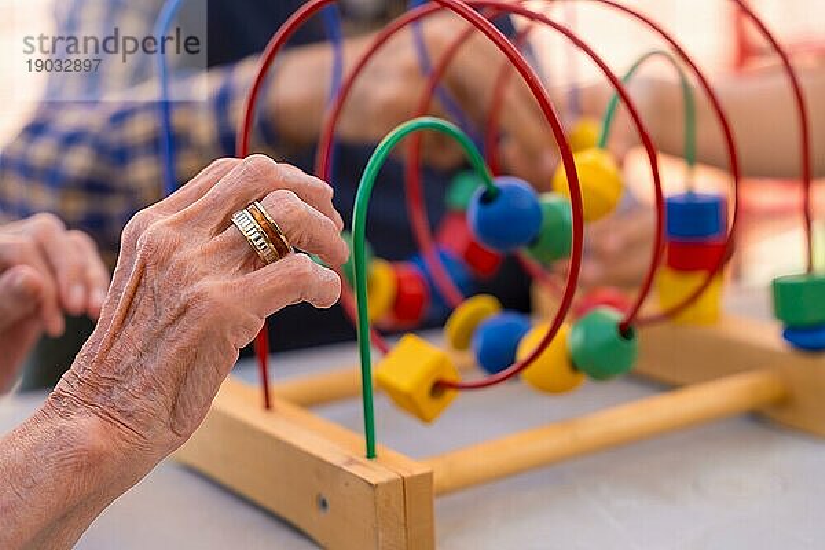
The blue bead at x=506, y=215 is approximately 3cm in width.
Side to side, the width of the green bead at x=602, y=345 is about 3cm.
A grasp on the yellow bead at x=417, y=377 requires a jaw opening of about 3cm.
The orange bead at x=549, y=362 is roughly 3cm across.
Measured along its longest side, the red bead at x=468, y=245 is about 4cm.
